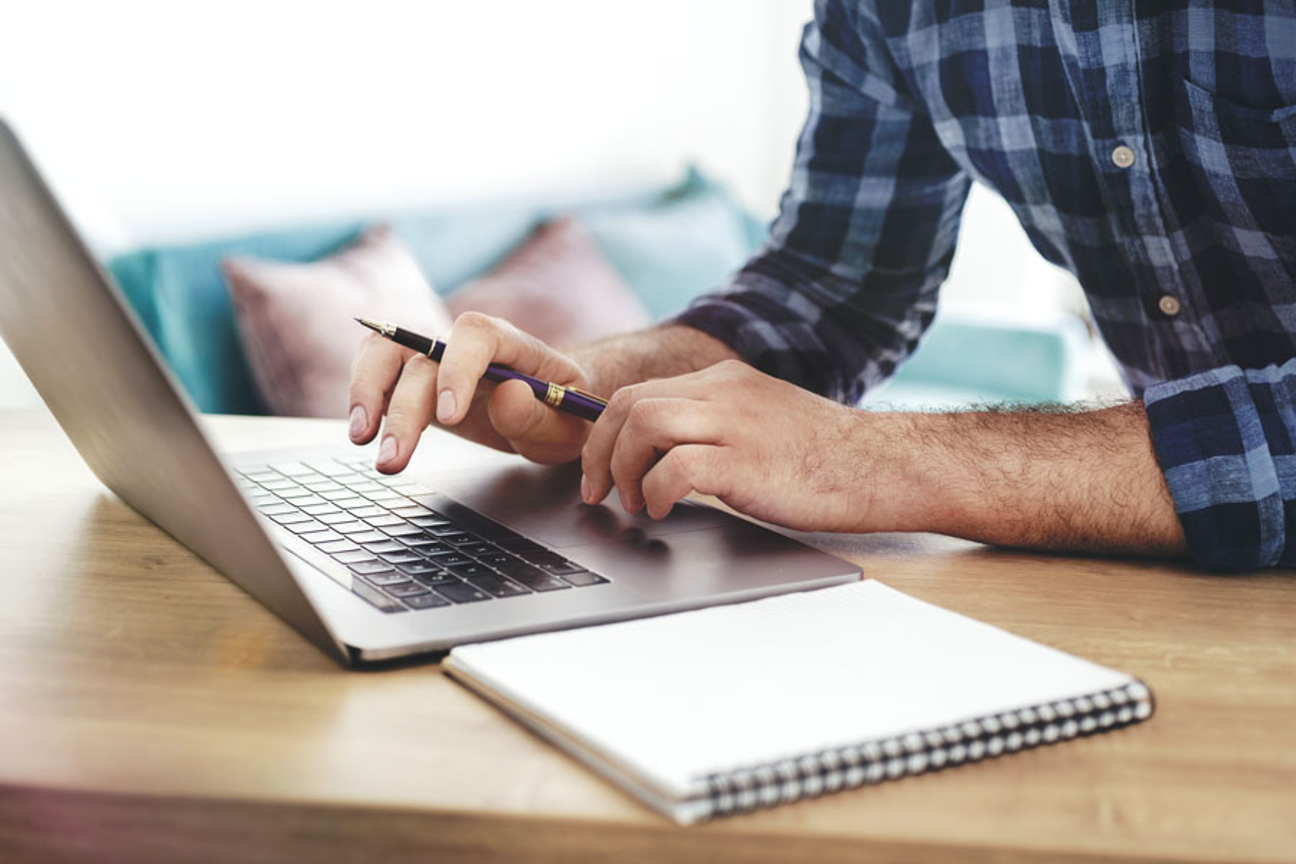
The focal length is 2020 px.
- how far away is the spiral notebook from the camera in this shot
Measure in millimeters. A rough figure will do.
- 658 millimetres.
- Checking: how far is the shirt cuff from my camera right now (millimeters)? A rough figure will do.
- 852 millimetres.
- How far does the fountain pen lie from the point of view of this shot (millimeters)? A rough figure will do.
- 935 millimetres.
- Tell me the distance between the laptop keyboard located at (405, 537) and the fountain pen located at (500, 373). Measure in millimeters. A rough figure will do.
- 132 millimetres.
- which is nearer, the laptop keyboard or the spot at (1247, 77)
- The laptop keyboard.
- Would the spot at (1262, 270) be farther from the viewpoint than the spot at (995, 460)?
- Yes.
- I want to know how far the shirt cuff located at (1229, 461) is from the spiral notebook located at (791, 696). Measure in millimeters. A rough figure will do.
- 287 millimetres.
